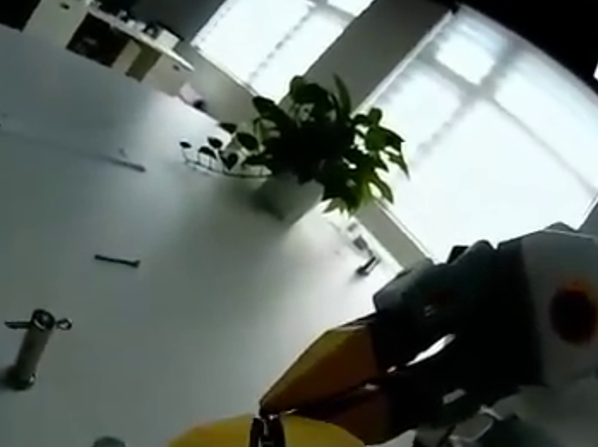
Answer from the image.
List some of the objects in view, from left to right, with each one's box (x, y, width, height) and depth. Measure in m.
1. metal cylinder: [9, 310, 46, 80]; 0.157 m
2. white cabinet: [141, 55, 51, 41]; 2.914 m
3. green potted plant: [182, 77, 226, 144]; 0.789 m

